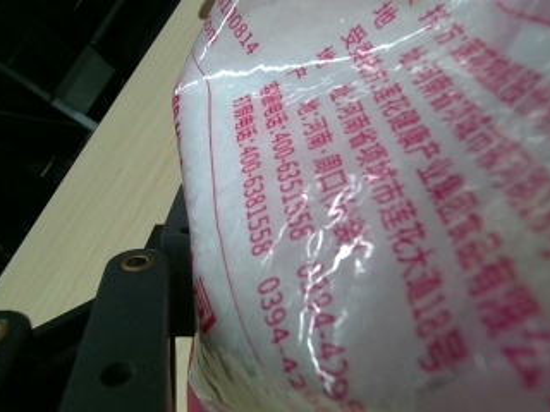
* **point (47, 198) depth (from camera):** 57.5 in
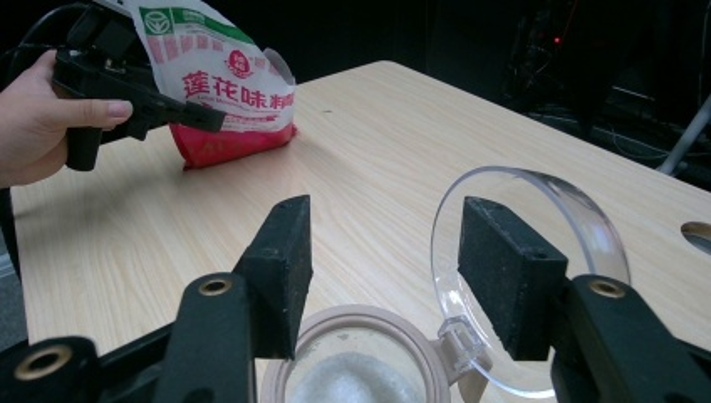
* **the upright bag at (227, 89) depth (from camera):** 14.0 in
